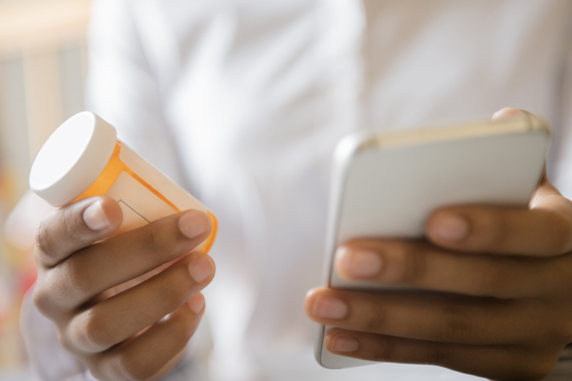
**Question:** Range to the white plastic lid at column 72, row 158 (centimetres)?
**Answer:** 22.1

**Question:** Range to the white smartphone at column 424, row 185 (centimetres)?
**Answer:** 20.1

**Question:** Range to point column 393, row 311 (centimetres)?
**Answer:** 21.6

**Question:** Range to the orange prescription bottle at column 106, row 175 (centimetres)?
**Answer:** 22.7

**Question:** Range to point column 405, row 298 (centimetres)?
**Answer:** 22.0

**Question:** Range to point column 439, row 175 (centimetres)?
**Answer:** 20.0

